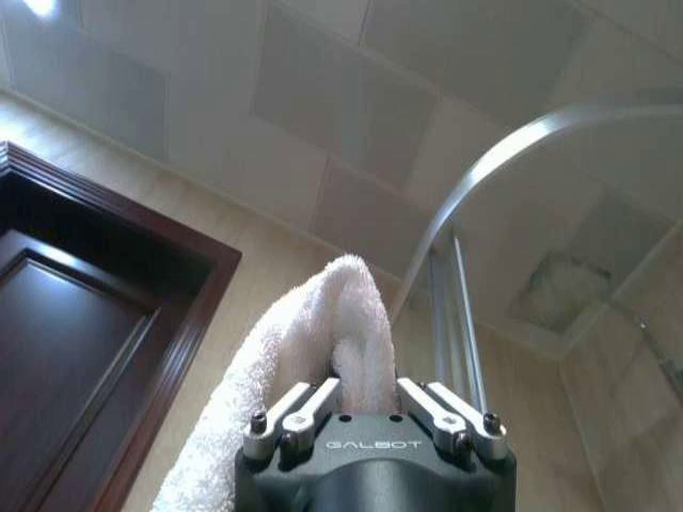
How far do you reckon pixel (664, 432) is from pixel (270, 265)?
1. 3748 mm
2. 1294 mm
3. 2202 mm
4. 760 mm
2
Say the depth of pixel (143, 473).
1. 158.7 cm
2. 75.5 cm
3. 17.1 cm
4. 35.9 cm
2
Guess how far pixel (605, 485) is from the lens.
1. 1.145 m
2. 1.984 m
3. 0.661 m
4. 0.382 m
1
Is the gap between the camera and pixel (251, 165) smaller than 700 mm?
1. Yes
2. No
2
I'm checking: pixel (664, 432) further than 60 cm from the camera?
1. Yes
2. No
1
